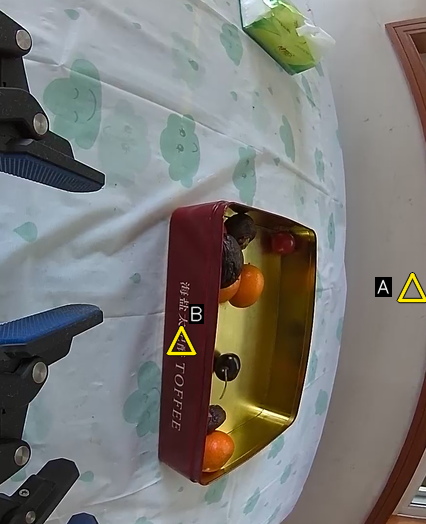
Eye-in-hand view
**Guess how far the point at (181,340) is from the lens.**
Roughly 21.3 centimeters

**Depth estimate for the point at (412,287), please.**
Roughly 57.8 centimeters

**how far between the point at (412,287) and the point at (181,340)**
Roughly 61.9 centimeters

